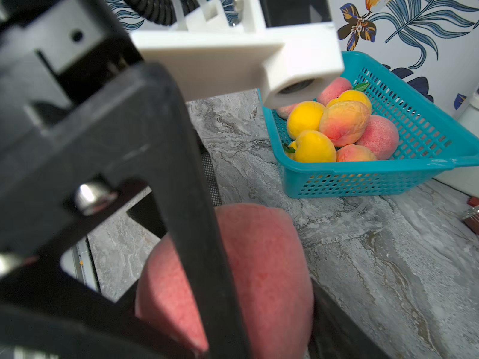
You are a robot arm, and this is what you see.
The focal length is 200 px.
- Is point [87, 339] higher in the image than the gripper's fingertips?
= no
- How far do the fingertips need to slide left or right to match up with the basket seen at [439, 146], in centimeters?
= 30.5 right
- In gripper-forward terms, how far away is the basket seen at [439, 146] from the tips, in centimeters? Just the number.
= 21.5
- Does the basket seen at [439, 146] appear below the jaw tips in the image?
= no
